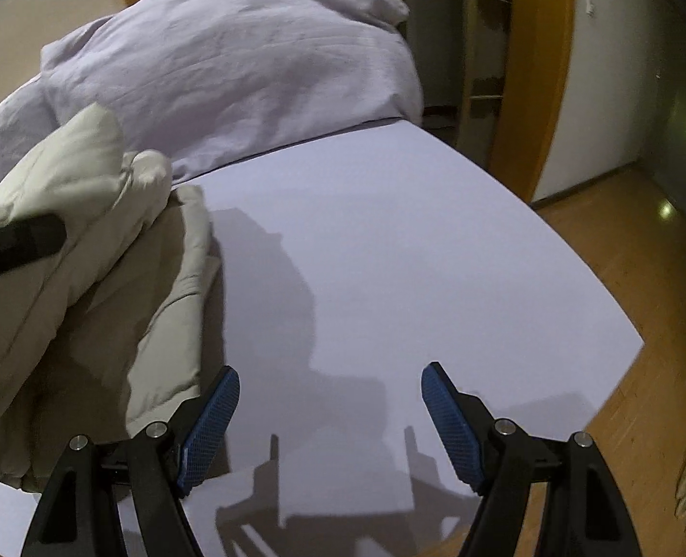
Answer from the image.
deeper of the spot at column 305, row 188 and the spot at column 393, row 259:
spot at column 305, row 188
distance camera to the spot at column 290, row 177 (centimeters):
33
camera depth of the spot at column 539, row 190 (centimeters):
125
the spot at column 257, row 136 observed depth (centimeters):
35
Euclidean the spot at column 257, row 136–the spot at column 393, row 259 (centimeters):
26
the spot at column 363, row 519 z distance from camera (centimeters):
13
the spot at column 299, row 519 depth value (centimeters):
13
Euclidean distance the spot at column 363, row 519 to the spot at column 539, row 190 (centimeters):
162
